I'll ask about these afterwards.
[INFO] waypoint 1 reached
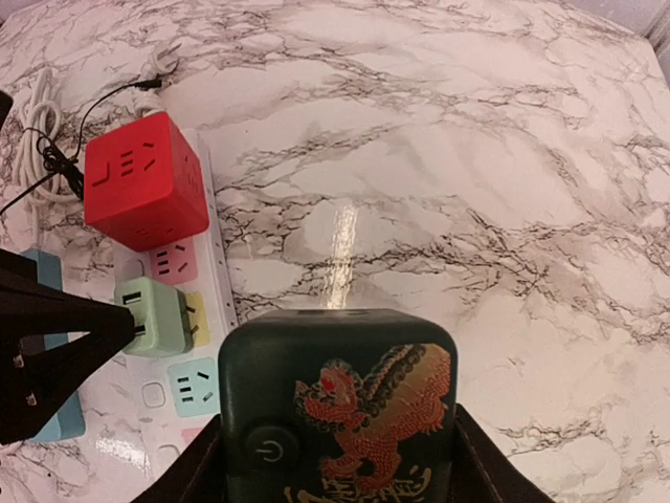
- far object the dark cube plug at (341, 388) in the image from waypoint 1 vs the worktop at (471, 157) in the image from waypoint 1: The worktop.
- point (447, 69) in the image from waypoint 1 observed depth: 29.1cm.
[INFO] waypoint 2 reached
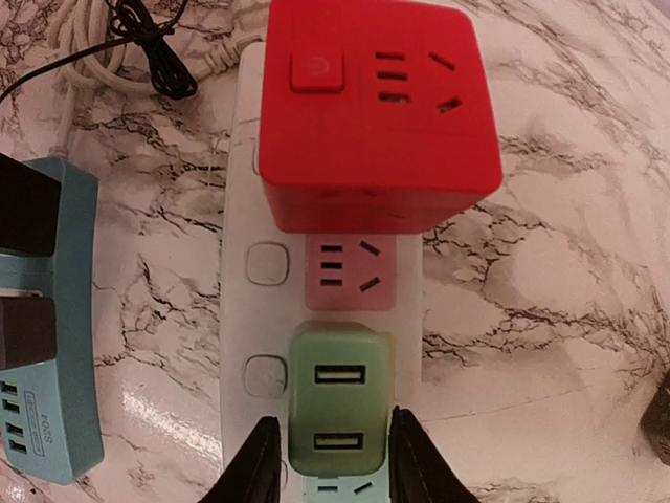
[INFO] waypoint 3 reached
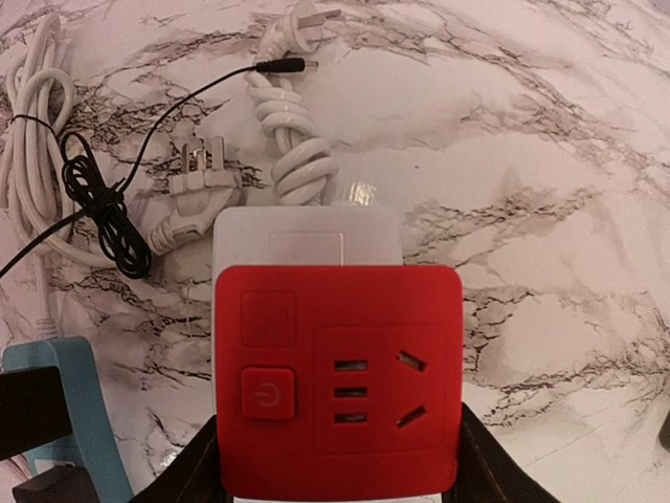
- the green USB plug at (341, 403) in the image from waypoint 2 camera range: 8.4cm.
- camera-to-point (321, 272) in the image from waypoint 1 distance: 24.7cm.
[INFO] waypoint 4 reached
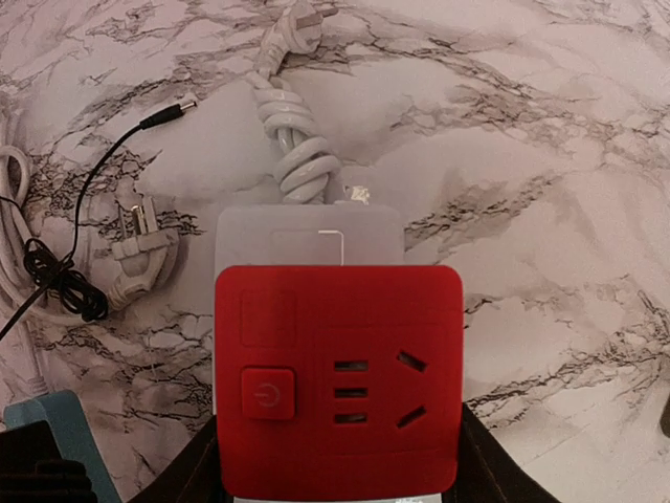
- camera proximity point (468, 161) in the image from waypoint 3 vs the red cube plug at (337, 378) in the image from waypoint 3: The red cube plug at (337, 378) in the image from waypoint 3.
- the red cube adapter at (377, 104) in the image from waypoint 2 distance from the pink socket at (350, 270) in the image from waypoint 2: 6.8cm.
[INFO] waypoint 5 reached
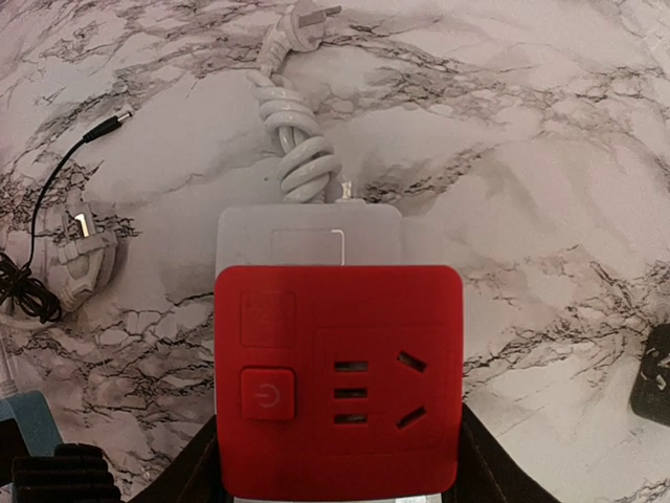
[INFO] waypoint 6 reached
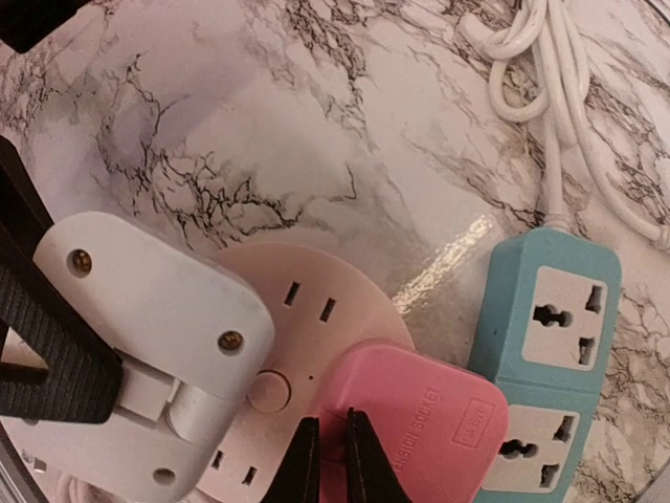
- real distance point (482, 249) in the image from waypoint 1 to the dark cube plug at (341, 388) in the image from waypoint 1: 20.5cm.
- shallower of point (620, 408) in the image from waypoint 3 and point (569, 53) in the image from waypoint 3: Point (620, 408) in the image from waypoint 3.
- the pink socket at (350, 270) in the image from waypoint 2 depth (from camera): 13.4cm.
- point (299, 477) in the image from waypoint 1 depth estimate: 7.2cm.
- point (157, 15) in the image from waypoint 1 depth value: 33.9cm.
